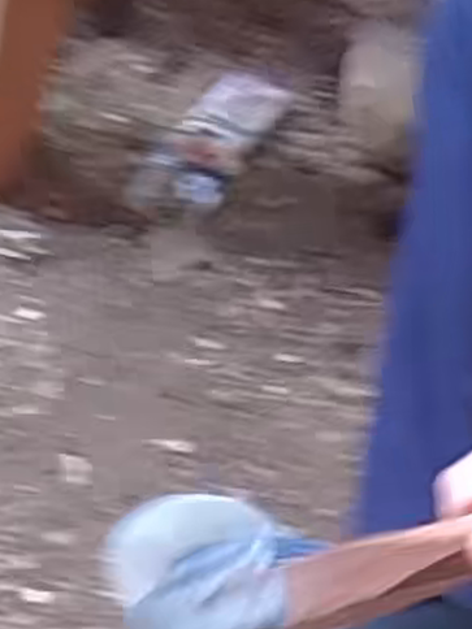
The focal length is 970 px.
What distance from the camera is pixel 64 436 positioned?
73.6 centimetres

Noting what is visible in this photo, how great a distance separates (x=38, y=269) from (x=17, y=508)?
211 mm

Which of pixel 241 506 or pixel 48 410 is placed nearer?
pixel 241 506

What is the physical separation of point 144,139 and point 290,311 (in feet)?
0.804

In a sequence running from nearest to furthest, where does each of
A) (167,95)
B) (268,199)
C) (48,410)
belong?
(48,410)
(268,199)
(167,95)

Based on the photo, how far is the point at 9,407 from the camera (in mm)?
749

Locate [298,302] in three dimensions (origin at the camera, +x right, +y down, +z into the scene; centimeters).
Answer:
(5.1, -1.1, 79.7)

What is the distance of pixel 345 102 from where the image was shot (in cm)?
88.7

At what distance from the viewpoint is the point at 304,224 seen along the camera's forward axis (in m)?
0.846

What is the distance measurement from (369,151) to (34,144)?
0.312 metres

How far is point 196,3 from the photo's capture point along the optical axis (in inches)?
40.64

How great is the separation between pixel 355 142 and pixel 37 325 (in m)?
0.341

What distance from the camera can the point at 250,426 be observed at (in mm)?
735

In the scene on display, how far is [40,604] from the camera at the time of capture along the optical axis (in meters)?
0.668

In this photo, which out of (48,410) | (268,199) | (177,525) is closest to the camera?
(177,525)

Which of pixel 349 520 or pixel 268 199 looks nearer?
pixel 349 520

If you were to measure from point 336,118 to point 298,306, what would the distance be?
23.7cm

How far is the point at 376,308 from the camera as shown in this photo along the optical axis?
781mm

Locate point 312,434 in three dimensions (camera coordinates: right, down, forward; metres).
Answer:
(0.057, 0.089, 0.727)

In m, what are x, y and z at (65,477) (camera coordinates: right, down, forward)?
(-0.125, 0.119, 0.720)

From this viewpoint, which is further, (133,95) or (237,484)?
(133,95)

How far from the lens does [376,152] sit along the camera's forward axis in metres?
0.883

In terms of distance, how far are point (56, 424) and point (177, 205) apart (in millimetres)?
234
